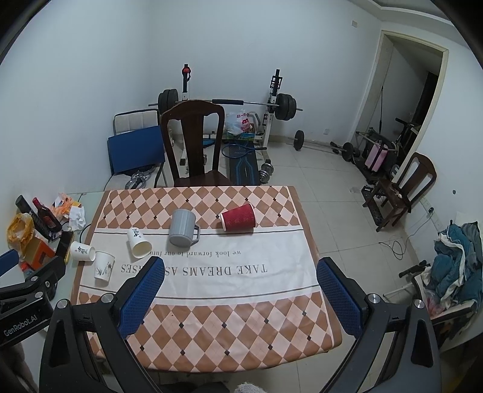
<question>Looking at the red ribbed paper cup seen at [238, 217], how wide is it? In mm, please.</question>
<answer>I'd put it at 76 mm.</answer>
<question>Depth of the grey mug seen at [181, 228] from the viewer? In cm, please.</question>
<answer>I'd say 55.0 cm.</answer>
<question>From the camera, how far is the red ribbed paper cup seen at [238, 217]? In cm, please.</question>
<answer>The red ribbed paper cup seen at [238, 217] sits about 61.1 cm away.</answer>
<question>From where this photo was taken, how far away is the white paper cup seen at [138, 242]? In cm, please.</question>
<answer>Looks like 50.3 cm.</answer>
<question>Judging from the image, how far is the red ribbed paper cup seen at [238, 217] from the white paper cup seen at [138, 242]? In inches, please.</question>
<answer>I'd say 13.1 in.</answer>
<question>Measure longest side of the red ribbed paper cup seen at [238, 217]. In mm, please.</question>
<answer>Approximately 109 mm.</answer>
